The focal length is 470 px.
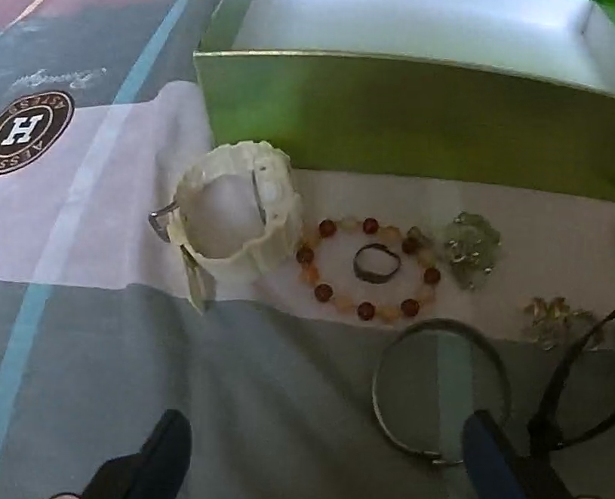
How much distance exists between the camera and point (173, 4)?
1.143ft

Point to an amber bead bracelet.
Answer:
(367, 268)

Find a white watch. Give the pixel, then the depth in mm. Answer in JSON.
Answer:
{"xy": [232, 213], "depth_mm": 220}

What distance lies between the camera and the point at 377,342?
0.606ft

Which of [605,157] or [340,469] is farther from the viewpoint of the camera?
[605,157]

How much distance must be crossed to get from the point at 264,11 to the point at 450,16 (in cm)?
14.5

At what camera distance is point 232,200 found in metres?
0.225

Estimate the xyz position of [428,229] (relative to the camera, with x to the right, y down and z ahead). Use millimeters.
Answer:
(57, -10, 215)

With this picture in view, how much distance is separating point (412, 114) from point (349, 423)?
0.134 meters

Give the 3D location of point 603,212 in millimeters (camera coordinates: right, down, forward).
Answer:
(163, -24, 220)

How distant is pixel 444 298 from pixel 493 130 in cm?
8.1

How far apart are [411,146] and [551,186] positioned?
0.268ft

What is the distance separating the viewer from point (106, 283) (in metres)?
0.203

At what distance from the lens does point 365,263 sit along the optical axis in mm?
205

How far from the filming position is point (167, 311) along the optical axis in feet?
0.637

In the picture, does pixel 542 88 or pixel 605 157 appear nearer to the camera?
pixel 542 88

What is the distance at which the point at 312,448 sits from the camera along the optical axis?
0.162 metres

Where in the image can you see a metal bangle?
(439, 393)

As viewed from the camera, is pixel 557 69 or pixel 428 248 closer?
pixel 428 248

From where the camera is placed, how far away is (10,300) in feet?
0.658

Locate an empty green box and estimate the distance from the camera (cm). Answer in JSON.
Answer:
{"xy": [443, 117], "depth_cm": 19.7}
